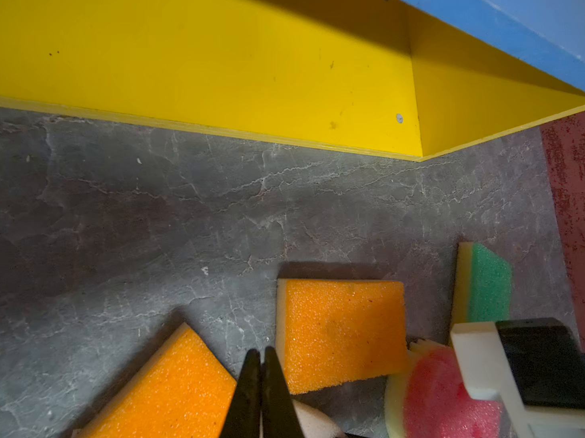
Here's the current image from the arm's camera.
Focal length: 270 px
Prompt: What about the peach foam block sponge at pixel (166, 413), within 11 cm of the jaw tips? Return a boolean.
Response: true

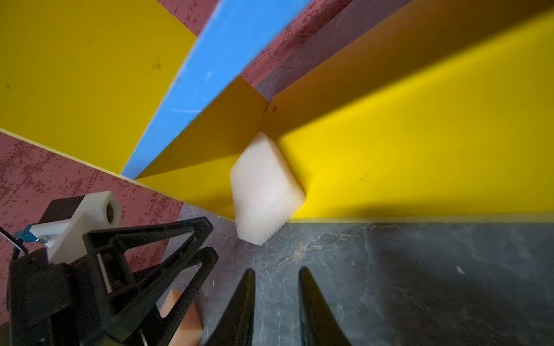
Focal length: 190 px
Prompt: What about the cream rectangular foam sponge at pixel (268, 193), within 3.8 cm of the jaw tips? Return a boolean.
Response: false

